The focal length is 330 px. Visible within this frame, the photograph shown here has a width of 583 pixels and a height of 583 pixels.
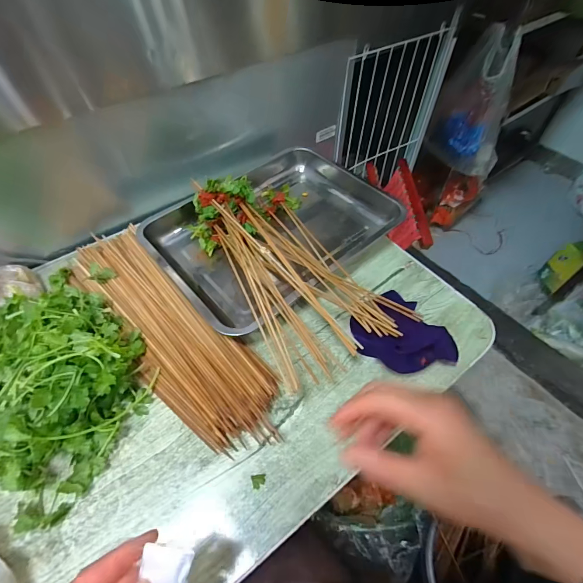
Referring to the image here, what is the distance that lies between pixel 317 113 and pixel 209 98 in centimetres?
28.2

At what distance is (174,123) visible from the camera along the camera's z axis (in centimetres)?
57.8

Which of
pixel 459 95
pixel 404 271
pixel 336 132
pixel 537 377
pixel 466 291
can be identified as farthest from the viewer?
pixel 459 95

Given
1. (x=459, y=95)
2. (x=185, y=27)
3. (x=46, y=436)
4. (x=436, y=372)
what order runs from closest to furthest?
(x=46, y=436), (x=436, y=372), (x=459, y=95), (x=185, y=27)

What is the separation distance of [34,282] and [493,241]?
205.6 centimetres

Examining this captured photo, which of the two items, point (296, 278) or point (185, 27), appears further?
point (185, 27)

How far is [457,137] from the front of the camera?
134.8cm

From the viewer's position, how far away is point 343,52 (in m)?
0.684

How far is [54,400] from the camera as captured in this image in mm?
367

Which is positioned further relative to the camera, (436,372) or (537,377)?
(537,377)

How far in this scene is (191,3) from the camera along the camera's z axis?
1.610 meters

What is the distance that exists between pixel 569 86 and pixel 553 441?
6.107 ft

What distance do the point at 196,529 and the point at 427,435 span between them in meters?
0.277

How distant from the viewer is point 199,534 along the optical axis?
0.349 meters

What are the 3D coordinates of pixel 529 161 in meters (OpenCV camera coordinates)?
(1.620, -0.884, 2.271)

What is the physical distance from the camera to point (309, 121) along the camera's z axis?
767 millimetres

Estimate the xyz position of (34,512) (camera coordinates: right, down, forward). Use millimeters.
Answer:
(-273, 235, 354)

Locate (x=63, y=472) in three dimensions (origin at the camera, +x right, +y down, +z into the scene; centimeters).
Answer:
(-26.1, 20.7, 38.2)

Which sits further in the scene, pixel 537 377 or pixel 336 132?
pixel 537 377

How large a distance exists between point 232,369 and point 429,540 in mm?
455

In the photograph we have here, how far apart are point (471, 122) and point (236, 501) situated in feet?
4.844

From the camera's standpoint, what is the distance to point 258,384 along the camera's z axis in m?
0.420

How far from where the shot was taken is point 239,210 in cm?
58.3
